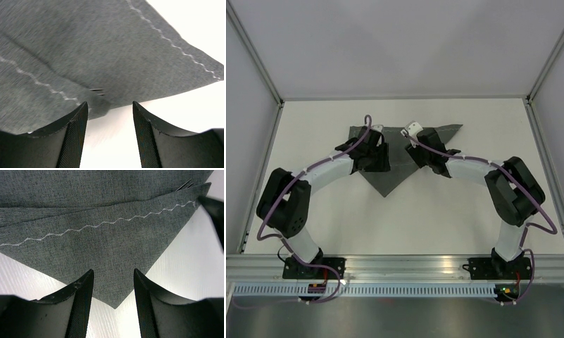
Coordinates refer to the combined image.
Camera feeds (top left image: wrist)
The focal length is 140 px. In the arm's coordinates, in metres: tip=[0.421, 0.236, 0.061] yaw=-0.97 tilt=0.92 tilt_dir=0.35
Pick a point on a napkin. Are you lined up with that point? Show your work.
Napkin: pixel (115, 52)
Spot straight below the gripper: (100, 100)
Gap right in the picture ≈ 0.023 m
Gap up in the picture ≈ 0.068 m
Picture right, in the arm's axes = (cos(yaw), sin(yaw)) = (cos(-0.97), sin(-0.97)) = (0.565, -0.825)
Picture up, in the arm's axes = (-sin(yaw), cos(yaw)) = (0.825, 0.565)
Move = gap right · picture right + gap up · picture up = 0.023 · (0.565, -0.825) + 0.068 · (0.825, 0.565) = (0.069, 0.019) m
New position = tip + move = (0.421, 0.236) + (0.069, 0.019) = (0.490, 0.255) m
Length of the move = √(0.069² + 0.019²) = 0.072 m
Lined up (within 0.02 m)? 0.072 ≥ 0.02, so no
